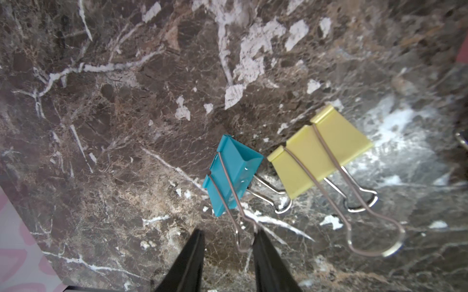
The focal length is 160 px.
If a caption for this image read 'the blue clip at (239,170) is on the right, the yellow clip at (348,143) is on the left', would the caption contain an error? Answer: Yes.
As a shutter curtain closes across the frame starting from the right, which is hidden last, the yellow clip at (348,143) or the blue clip at (239,170)? Answer: The blue clip.
